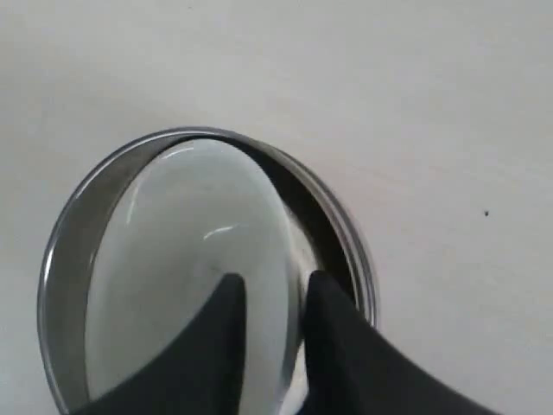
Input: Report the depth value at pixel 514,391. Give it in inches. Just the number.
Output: 7.3
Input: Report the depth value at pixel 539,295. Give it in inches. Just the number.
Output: 7.3
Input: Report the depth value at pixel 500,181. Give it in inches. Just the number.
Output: 7.7
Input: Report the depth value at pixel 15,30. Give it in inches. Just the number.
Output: 12.4
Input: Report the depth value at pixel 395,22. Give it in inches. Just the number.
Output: 8.6
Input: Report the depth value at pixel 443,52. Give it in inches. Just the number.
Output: 8.2
